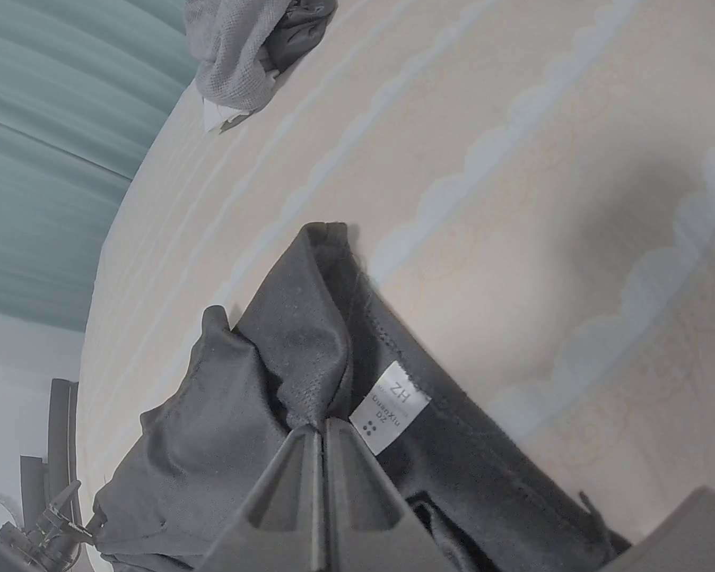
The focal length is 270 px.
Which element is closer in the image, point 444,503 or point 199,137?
point 444,503

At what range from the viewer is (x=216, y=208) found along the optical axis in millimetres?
229

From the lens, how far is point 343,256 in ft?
0.41

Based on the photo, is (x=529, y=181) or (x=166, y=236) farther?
(x=166, y=236)

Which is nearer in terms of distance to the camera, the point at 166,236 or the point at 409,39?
the point at 409,39

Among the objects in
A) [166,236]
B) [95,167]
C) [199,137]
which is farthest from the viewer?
[95,167]

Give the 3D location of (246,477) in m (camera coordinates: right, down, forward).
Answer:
(-0.053, 0.099, 0.116)

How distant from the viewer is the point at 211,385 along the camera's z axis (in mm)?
152

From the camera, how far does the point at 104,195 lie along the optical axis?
109.6 cm

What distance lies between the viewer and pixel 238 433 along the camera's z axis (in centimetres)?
12.6

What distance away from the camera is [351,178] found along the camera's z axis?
0.459ft

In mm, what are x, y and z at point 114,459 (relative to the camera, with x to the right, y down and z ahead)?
(-356, 270, 272)

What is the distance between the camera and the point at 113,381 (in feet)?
1.09

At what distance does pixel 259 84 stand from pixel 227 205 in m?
0.12

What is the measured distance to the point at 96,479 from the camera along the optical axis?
1.090 ft

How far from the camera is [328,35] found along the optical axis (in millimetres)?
210

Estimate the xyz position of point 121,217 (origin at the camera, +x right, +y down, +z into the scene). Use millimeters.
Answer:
(-904, -269, 810)

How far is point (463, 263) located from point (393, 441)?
0.223 ft

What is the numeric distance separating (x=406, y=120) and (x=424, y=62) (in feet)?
0.15

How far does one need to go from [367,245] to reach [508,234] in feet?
0.19

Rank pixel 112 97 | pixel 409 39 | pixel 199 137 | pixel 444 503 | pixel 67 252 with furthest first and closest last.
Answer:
1. pixel 67 252
2. pixel 112 97
3. pixel 199 137
4. pixel 409 39
5. pixel 444 503

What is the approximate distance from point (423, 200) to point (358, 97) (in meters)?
0.10

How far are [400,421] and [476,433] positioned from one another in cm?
2.7
